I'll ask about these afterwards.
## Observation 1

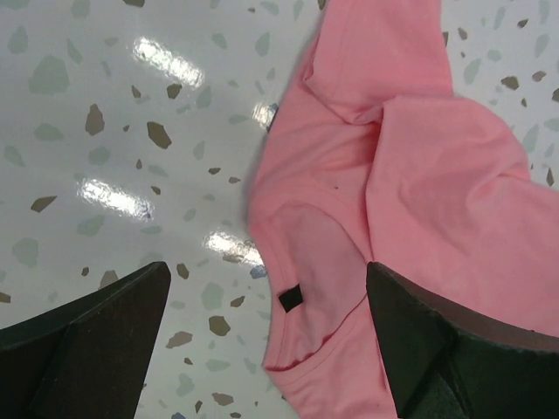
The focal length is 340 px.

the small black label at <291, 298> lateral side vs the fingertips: right
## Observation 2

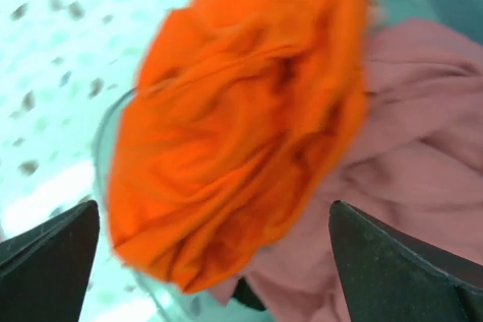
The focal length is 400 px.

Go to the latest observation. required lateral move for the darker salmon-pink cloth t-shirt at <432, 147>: right
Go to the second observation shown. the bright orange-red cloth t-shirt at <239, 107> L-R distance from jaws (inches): 0.5 to the right
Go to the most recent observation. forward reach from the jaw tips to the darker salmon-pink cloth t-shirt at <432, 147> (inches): 3.4
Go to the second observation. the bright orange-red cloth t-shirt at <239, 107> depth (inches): 8.6
